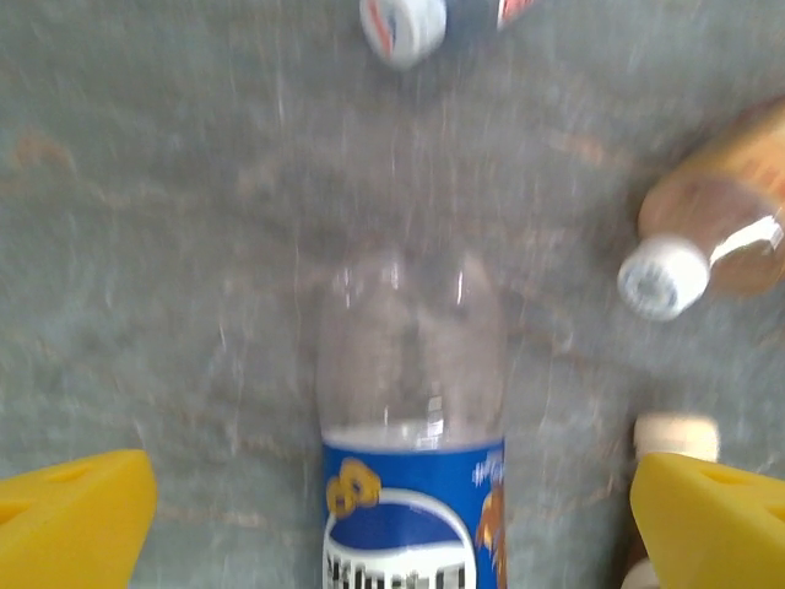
Q1. Which way should the white cap at x=662, y=276 slide to get farther from the centre of the photo, right or left?
A1. right

Q2. Reading the picture like a line of English text, which of the white cap at x=662, y=276 or the blue-labelled bottle at x=410, y=367 would you reach last?
A2. the white cap

Q3. After rotating the picture half a turn, is the blue-labelled bottle at x=410, y=367 on the left or right of the cream cap at x=675, y=432?
A3. right

Q4. When a scanner sweeps this picture from top to bottom, does it reach the cream cap at x=675, y=432 later than the white cap at x=662, y=276?
A4. yes

Q5. In OpenGL-style texture coordinates with v = 0 at the bottom of the image, which has the greater v, the blue-labelled bottle at x=410, y=367 or the white cap at x=662, y=276?
A5. the white cap

